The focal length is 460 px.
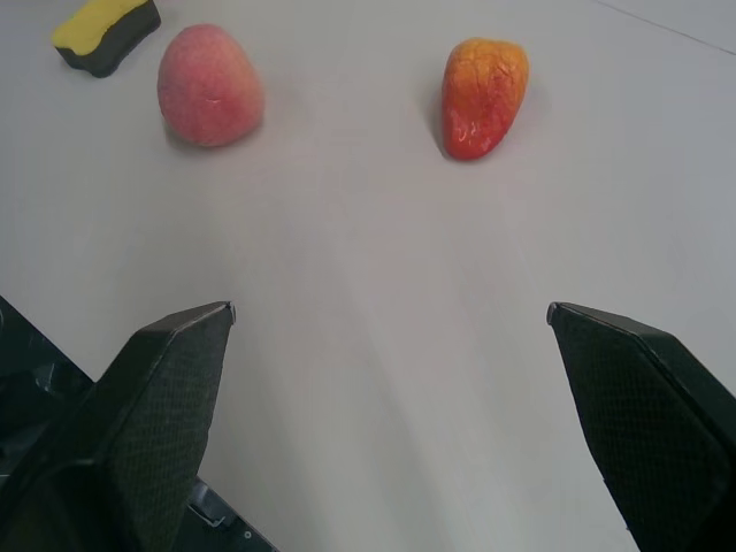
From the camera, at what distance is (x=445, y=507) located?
20.8 centimetres

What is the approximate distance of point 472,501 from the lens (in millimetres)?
208

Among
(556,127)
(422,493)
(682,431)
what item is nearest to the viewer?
(682,431)

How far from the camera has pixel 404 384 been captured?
0.232 meters

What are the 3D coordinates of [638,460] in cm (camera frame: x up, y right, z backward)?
(-2.9, 4.3, -7.0)

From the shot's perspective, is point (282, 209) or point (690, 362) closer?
point (690, 362)

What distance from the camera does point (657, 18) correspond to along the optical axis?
341 mm

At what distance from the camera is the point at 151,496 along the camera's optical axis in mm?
62

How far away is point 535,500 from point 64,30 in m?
0.450

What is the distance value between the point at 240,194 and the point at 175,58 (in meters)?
0.087

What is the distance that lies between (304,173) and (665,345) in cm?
25.4

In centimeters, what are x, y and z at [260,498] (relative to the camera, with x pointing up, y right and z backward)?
(-10.6, -4.8, -21.4)

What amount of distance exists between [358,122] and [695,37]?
0.258m

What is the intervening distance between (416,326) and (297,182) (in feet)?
0.405

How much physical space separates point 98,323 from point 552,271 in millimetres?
260

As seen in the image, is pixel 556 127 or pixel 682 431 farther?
pixel 556 127

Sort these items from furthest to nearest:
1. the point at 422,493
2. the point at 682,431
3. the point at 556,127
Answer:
the point at 556,127 → the point at 422,493 → the point at 682,431

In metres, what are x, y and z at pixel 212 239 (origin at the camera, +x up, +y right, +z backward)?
(0.022, -0.092, -0.280)

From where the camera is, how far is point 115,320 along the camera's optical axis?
26.0cm

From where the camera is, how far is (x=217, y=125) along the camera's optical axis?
11.10 inches

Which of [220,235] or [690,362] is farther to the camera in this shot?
[220,235]

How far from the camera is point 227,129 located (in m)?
0.286

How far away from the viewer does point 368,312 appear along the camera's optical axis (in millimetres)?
249
